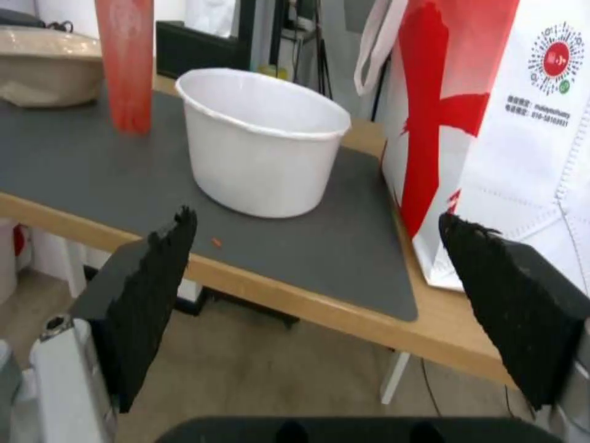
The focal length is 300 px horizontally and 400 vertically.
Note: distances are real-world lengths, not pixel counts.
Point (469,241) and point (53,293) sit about 1.48 m from each other.
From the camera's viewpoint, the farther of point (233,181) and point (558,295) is point (233,181).
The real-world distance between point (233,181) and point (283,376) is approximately 0.94 m.
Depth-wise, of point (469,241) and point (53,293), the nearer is point (469,241).
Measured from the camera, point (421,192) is 0.35 m away.
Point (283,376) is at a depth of 1.15 m.
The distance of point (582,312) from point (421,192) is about 0.29 m.
